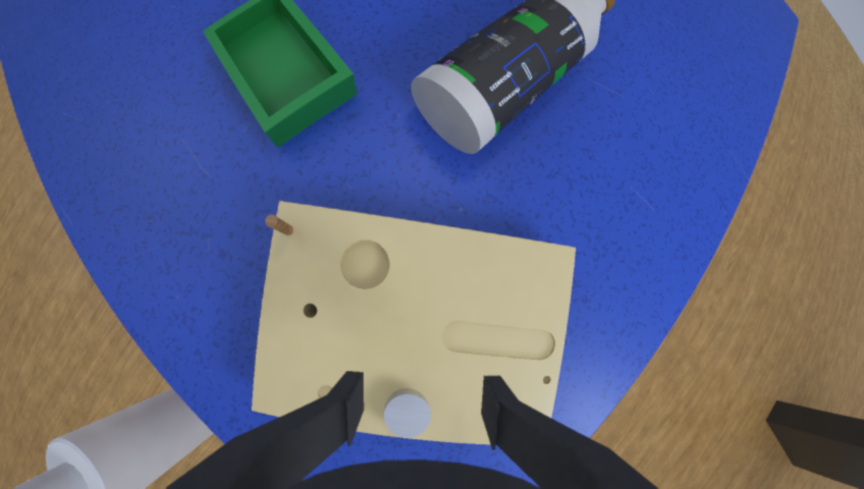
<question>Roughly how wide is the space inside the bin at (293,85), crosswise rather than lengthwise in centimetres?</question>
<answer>5.8</answer>
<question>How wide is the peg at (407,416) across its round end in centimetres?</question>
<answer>2.7</answer>
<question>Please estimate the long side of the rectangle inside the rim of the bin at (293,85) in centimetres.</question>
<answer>10.5</answer>
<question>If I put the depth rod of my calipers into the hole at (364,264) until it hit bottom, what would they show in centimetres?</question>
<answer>0.8</answer>
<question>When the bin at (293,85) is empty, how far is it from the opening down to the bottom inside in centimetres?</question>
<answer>2.4</answer>
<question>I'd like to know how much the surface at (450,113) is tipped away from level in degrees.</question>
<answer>90</answer>
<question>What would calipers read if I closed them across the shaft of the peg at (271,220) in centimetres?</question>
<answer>0.7</answer>
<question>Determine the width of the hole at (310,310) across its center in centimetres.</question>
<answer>0.9</answer>
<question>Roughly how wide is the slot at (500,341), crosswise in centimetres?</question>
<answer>2.0</answer>
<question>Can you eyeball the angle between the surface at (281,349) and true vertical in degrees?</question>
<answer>90</answer>
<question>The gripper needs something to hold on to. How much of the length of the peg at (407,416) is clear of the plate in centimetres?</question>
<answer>1.4</answer>
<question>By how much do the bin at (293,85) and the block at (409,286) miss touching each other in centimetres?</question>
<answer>5.3</answer>
